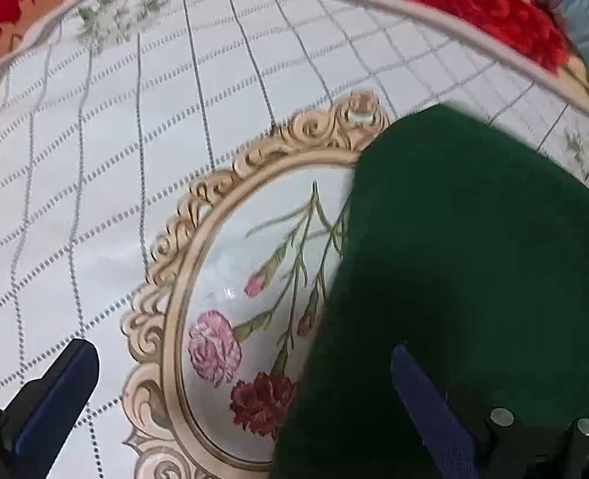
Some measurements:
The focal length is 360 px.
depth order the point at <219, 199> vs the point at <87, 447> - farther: point at <219, 199>
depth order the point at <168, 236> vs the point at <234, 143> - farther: point at <234, 143>
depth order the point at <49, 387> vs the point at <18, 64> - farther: point at <18, 64>
